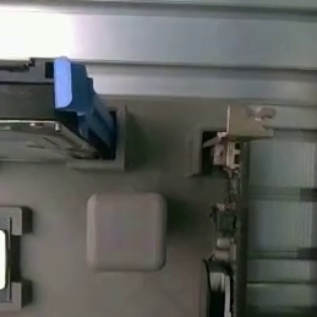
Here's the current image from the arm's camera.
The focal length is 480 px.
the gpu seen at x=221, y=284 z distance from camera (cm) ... 23.6
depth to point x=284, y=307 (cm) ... 31.3
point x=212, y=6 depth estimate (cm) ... 32.7
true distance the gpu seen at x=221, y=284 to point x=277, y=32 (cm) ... 17.7
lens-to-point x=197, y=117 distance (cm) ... 31.9
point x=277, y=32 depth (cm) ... 32.5
